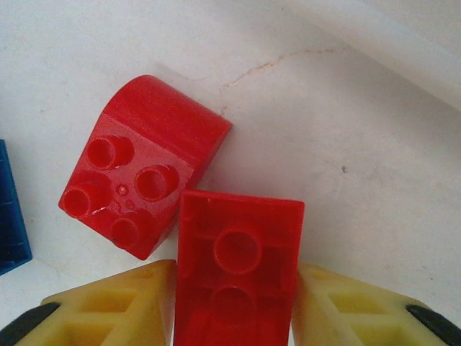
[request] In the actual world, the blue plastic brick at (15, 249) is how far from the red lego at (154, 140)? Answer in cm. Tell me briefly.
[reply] I get 7.4 centimeters.
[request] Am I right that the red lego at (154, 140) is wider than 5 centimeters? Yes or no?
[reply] No.
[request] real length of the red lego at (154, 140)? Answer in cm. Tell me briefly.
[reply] About 4.9 centimeters.
